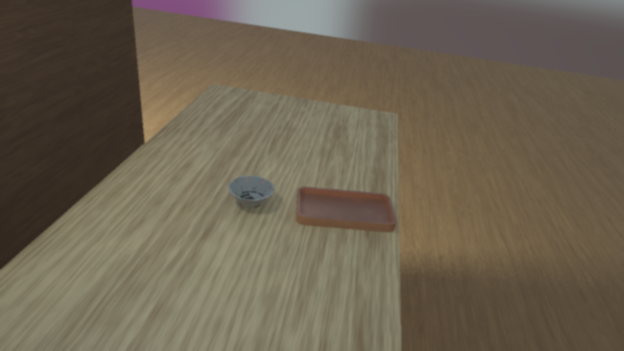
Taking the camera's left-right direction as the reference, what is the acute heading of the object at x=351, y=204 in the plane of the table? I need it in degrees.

0

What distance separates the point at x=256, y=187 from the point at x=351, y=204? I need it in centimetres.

18

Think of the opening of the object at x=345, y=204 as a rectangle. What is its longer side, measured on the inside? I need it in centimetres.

17

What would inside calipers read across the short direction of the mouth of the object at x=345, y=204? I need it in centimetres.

9

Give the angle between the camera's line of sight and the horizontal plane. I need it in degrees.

30

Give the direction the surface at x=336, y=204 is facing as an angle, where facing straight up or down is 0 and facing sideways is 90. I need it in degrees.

0

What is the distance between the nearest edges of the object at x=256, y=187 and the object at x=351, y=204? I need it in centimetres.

4

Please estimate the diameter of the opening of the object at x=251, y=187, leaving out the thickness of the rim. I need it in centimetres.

8

